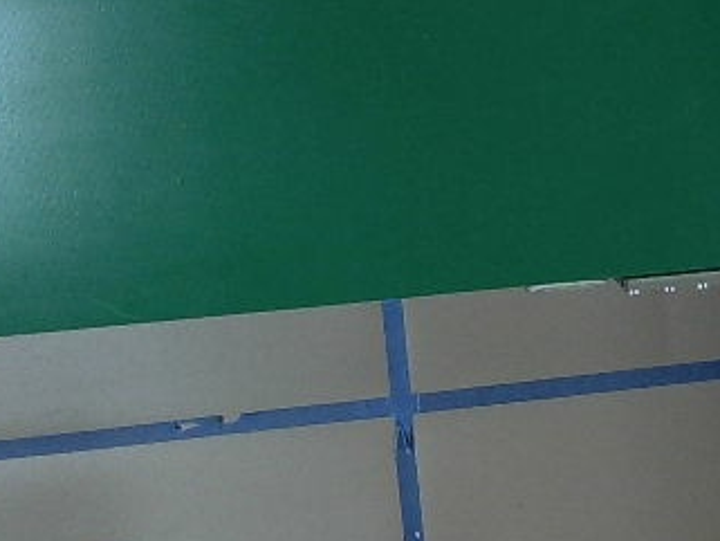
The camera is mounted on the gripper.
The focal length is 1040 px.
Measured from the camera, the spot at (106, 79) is 0.41 m away.
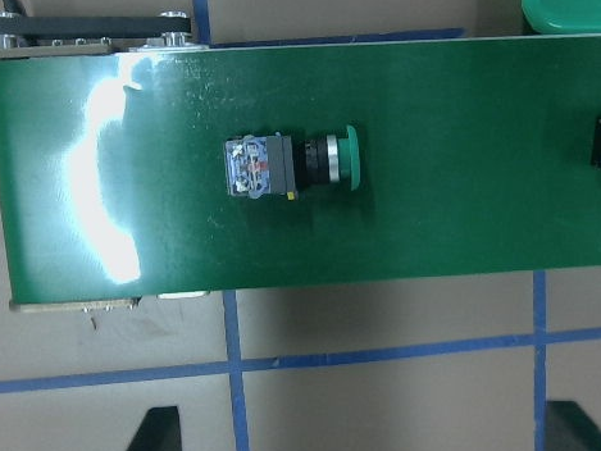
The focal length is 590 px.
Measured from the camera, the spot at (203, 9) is 0.42 m away.
